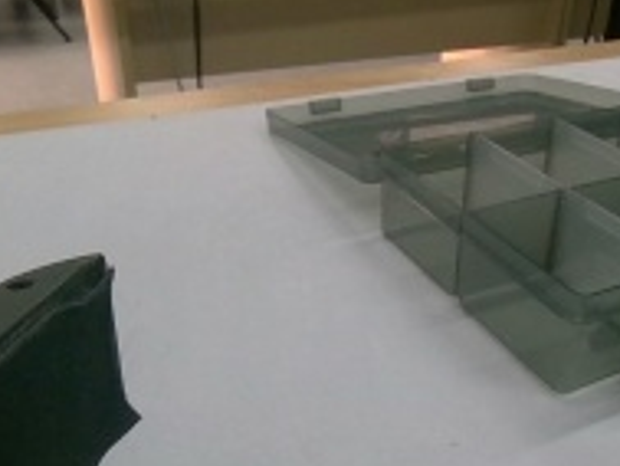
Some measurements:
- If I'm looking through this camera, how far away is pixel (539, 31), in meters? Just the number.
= 1.891
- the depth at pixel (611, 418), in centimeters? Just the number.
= 22.2
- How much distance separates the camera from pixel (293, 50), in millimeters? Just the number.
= 1726
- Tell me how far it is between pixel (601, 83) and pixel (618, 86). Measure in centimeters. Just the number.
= 1.2
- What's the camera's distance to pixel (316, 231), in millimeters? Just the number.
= 332
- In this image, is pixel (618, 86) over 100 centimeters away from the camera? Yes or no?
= No.
